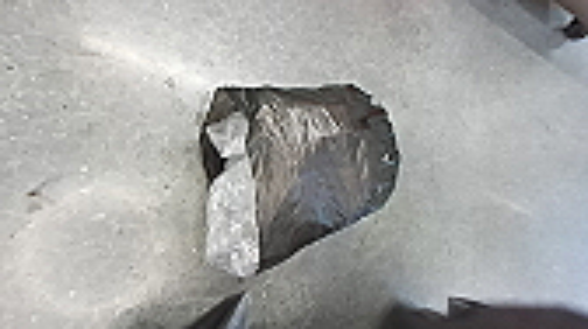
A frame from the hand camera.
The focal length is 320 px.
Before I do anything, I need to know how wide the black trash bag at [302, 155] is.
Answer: Something like 12.2 inches.
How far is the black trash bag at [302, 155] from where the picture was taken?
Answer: 18.1 inches from the camera.
